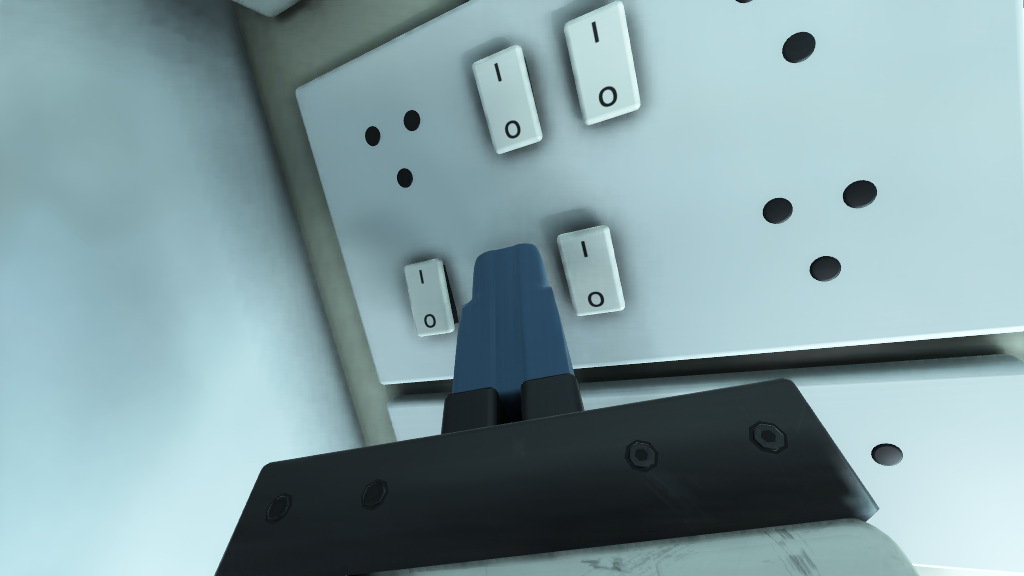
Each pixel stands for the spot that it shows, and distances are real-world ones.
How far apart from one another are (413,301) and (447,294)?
0.02 m

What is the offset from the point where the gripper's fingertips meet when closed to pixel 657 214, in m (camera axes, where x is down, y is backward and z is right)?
(-0.028, -0.012, 0.051)

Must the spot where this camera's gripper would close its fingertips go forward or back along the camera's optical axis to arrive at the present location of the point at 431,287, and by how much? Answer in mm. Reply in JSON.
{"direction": "forward", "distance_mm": 44}

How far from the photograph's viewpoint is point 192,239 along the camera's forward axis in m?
0.17

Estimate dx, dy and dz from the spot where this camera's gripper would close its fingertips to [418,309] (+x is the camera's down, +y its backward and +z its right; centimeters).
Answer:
(0.9, -4.7, -4.5)

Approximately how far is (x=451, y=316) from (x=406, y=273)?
2.9 centimetres

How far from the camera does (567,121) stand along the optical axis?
0.15 meters

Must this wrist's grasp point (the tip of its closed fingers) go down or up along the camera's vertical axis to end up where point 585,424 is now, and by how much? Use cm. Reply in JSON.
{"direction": "down", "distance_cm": 2.1}

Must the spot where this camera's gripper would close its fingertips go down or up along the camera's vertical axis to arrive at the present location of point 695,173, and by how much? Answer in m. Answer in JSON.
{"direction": "up", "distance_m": 0.041}

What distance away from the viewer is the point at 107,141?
0.15 meters

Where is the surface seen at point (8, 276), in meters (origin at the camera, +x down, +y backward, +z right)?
(-0.004, -0.121, -0.157)

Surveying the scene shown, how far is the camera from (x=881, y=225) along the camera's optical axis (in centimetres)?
12.1

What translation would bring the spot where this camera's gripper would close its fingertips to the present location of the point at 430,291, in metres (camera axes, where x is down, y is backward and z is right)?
(0.001, -0.044, -0.039)

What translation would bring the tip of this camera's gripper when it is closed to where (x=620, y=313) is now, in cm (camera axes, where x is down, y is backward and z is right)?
(0.9, -2.4, 4.1)

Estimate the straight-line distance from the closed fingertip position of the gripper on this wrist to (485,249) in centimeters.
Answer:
4.5

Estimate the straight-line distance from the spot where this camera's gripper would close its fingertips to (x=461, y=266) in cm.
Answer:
5.2

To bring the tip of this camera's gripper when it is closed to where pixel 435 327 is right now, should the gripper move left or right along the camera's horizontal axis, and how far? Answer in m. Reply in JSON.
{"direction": "left", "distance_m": 0.037}

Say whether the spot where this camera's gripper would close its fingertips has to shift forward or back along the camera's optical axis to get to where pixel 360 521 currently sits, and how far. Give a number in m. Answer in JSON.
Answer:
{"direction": "back", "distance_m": 0.070}

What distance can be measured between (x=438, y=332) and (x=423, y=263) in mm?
32

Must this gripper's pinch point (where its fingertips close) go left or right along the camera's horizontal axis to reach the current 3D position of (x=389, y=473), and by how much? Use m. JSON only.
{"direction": "left", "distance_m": 0.023}
